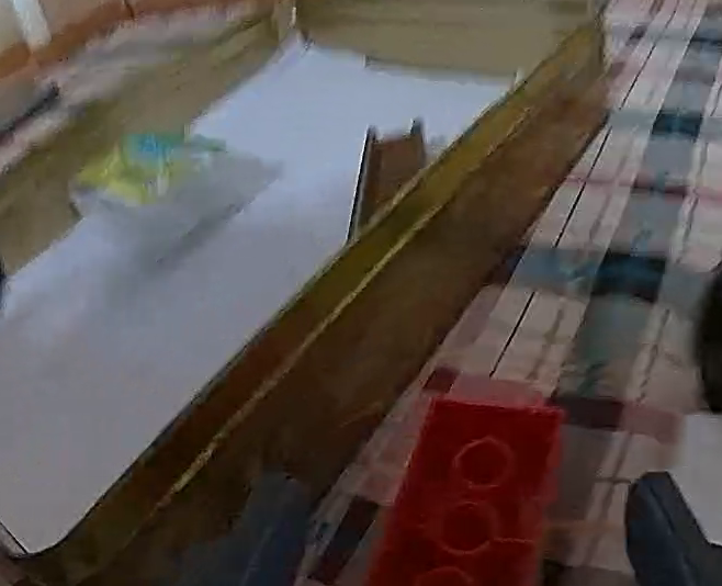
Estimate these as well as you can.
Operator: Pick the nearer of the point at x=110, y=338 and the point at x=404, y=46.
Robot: the point at x=110, y=338
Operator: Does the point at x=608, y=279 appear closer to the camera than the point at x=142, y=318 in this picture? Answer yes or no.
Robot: yes
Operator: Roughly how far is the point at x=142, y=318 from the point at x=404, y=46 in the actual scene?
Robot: about 20.6 centimeters
